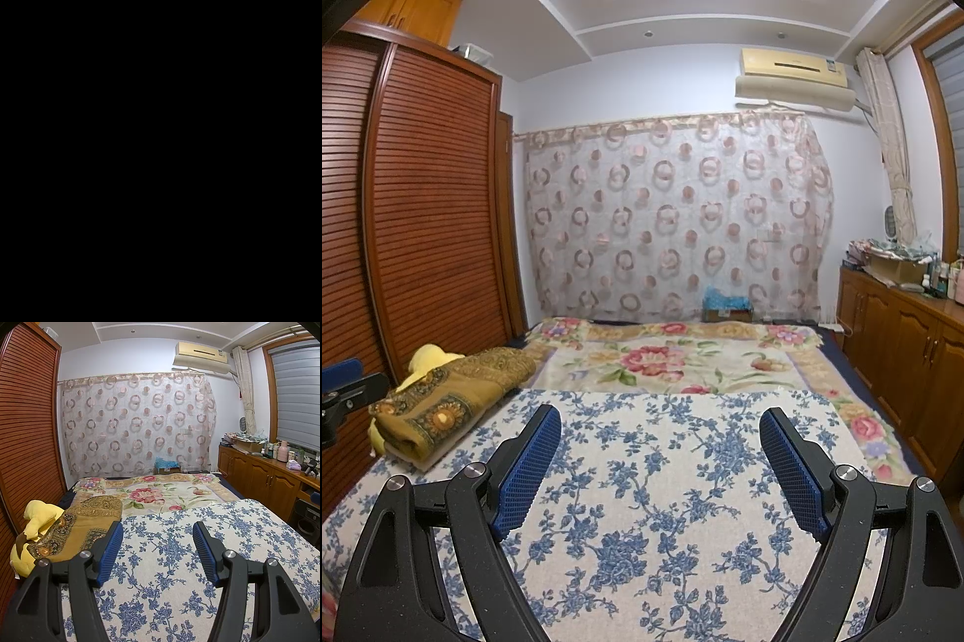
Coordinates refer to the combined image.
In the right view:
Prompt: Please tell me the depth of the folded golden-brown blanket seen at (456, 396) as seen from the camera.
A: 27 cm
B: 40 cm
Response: B

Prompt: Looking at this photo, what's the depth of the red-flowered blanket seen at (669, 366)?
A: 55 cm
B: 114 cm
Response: B

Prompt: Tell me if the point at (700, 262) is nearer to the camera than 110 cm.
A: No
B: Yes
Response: A

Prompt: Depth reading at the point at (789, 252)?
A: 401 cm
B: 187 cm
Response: B

